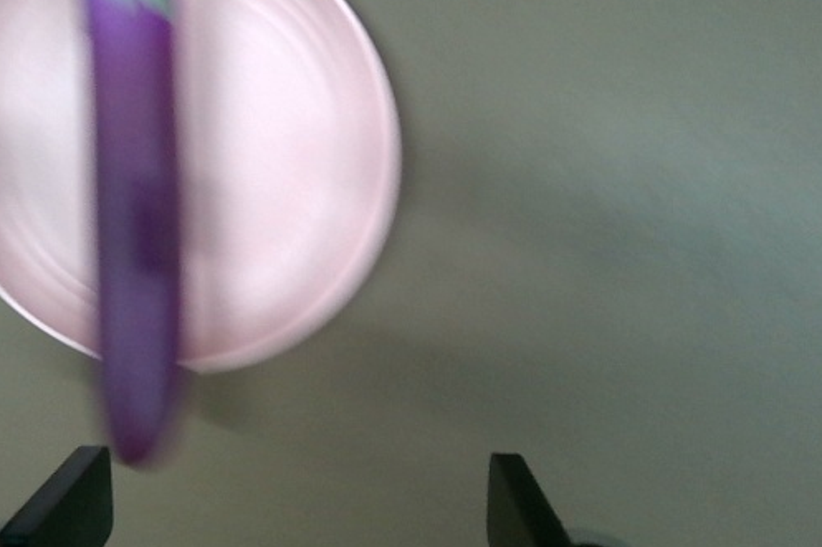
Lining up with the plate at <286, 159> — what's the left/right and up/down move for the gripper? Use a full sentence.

To line the gripper up with the plate at <286, 159>, it should move 0.014 m to the left and 0.090 m up.

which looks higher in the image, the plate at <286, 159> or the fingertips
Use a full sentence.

In the image, the plate at <286, 159> appears higher than the fingertips.

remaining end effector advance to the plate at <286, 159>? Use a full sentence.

The approach depth from the fingertips to the plate at <286, 159> is about 0.135 m.

